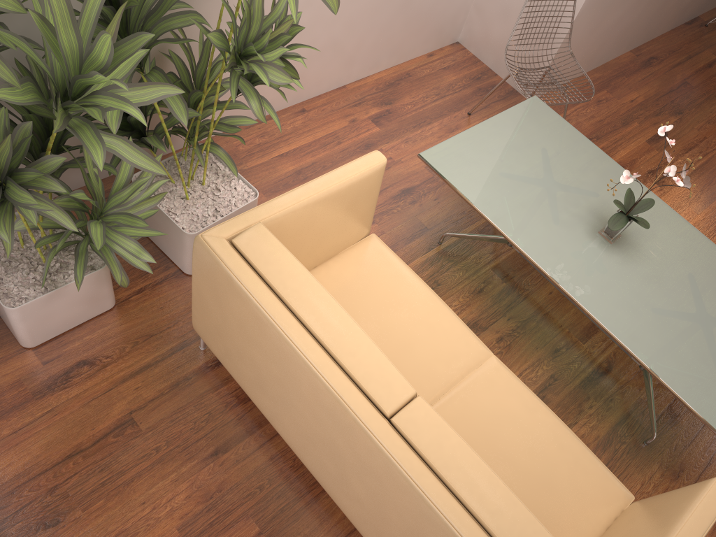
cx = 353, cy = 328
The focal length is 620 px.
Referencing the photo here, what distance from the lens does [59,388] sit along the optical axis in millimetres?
2502

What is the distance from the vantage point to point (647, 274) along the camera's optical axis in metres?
2.79

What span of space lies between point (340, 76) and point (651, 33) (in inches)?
113

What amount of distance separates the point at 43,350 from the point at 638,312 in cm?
253

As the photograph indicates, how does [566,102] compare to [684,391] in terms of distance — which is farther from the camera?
[566,102]

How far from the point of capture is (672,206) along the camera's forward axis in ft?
13.1

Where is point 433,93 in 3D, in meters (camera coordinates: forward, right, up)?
(4.08, 0.53, 1.56)

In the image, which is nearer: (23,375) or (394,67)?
(23,375)

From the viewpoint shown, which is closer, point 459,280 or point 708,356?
point 708,356

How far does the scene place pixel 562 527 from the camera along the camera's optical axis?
2.22m

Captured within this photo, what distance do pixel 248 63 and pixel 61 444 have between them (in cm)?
159

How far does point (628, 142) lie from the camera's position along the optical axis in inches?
168

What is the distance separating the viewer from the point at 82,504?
2.29 m

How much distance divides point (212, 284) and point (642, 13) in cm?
410

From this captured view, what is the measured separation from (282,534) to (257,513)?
0.13m

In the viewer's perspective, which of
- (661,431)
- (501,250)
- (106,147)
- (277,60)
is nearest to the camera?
(106,147)

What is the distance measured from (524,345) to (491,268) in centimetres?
49

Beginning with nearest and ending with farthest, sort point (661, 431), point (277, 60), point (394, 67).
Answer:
point (277, 60) < point (661, 431) < point (394, 67)

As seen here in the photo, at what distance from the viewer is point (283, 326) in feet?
6.40

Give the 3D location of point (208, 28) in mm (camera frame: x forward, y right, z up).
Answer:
(2862, -670, 1392)

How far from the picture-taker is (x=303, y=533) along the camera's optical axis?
2413 millimetres

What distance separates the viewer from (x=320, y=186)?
2.30 m

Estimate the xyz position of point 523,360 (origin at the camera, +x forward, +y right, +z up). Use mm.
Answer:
(3090, 850, -160)
